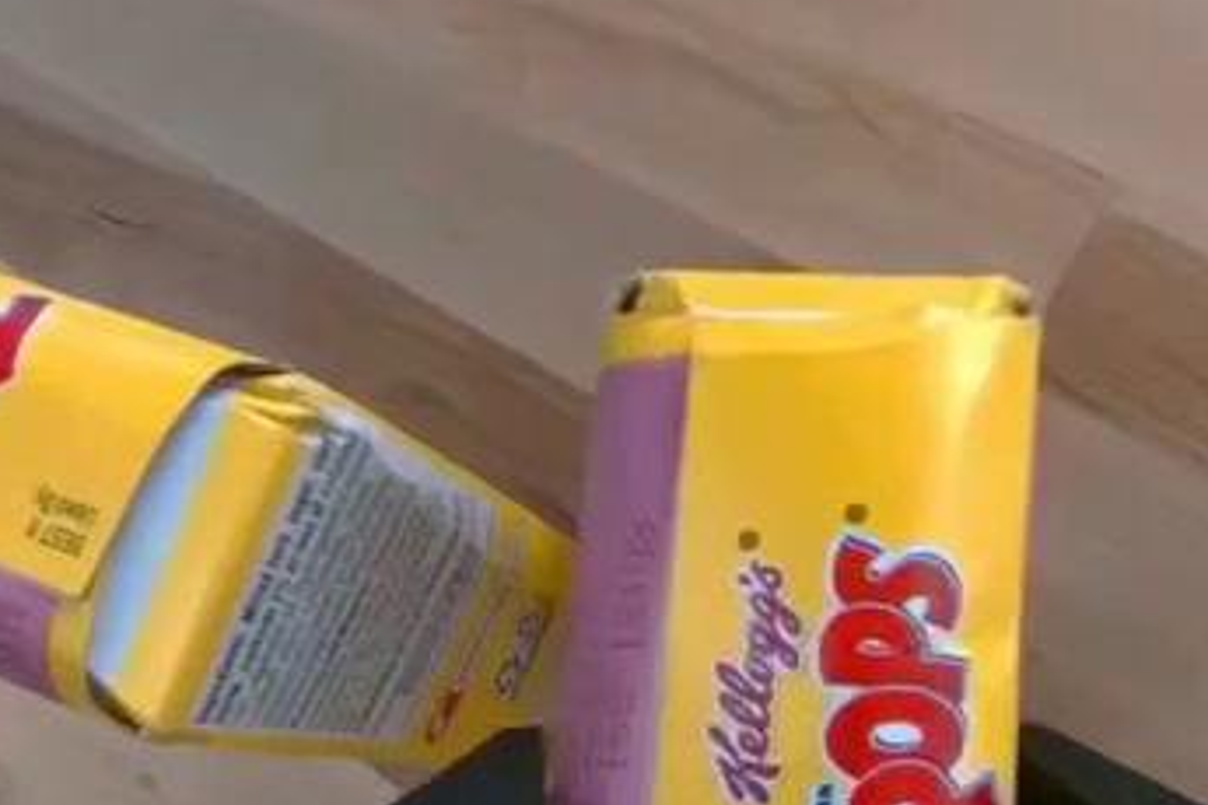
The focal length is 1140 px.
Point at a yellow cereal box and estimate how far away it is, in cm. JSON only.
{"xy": [29, 474], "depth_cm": 10.6}
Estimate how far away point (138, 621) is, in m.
0.106
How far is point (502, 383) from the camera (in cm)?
24.1
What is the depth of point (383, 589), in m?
0.136
